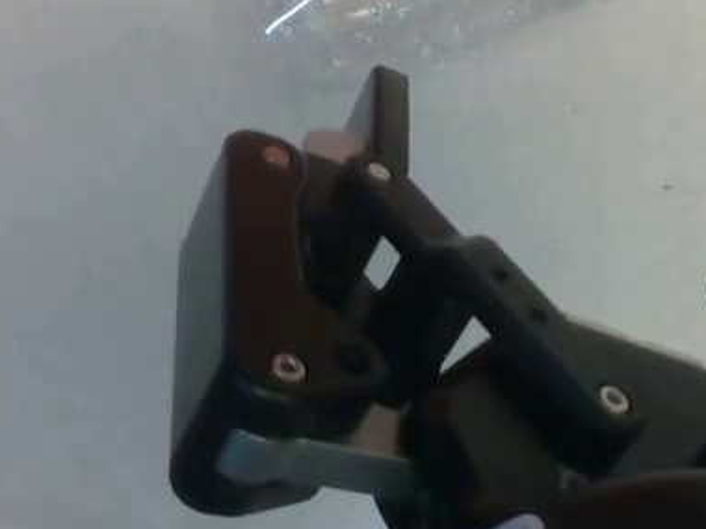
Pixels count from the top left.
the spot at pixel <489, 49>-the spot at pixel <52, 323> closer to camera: the spot at pixel <489, 49>
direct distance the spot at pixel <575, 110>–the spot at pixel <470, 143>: 0.046 metres
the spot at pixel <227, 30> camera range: 0.453 metres
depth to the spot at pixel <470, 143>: 0.480 metres
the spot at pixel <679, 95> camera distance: 0.461 metres
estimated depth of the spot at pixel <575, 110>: 0.468 metres
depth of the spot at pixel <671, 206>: 0.495 metres
